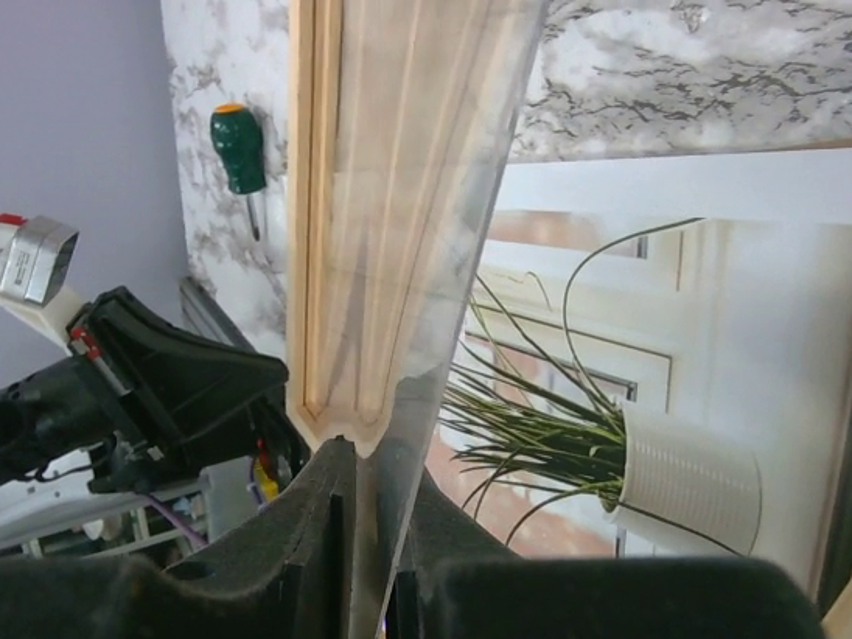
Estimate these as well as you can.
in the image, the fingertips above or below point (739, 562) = above
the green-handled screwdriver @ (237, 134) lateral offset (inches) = 4.0 left
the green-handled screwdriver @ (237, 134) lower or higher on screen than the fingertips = higher
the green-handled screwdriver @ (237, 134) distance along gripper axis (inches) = 12.5
